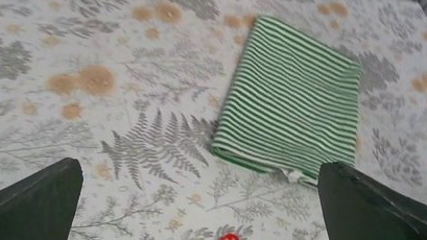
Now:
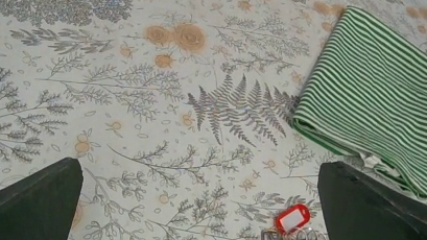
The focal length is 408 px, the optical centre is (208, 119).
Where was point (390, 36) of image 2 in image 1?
[303, 39]
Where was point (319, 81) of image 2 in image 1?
[236, 101]
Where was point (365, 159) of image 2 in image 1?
[288, 175]
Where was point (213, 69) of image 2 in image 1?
[125, 109]
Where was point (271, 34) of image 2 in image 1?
[183, 60]
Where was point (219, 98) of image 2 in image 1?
[135, 140]
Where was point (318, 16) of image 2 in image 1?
[230, 30]
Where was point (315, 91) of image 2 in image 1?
[233, 112]
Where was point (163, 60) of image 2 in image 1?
[71, 110]
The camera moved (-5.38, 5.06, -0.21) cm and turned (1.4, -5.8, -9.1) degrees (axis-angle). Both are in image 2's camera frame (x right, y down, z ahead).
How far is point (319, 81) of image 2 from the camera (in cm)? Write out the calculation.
Same point in image 1: (236, 101)
Lens distortion: small
With the camera's turn undone = (236, 101) rotated by (-1.4, 5.8, 9.1) degrees = (279, 119)
Disparity in x = 279 - 319 = -40 px
Pixels from centre = 279 - 208 = 71 px
Depth = (focal length · move right - pixels from centre · move ahead) / disparity = (408 · (-5.38) - 71 · (-0.21)) / (-40) = (-2195.04 - (-14.91)) / (-40) = -2180.13 / (-40) = 54.5 cm
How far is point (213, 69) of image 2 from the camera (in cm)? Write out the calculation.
Same point in image 1: (125, 109)
Lens distortion: small
With the camera's turn undone = (125, 109) rotated by (-1.4, 5.8, 9.1) degrees = (169, 109)
Disparity in x = 169 - 213 = -44 px
Pixels from centre = 169 - 208 = -39 px
Depth = (focal length · move right - pixels from centre · move ahead) / disparity = (408 · (-5.38) - (-39) · (-0.21)) / (-44) = (-2195.04 - 8.19) / (-44) = -2203.23 / (-44) = 50.1 cm
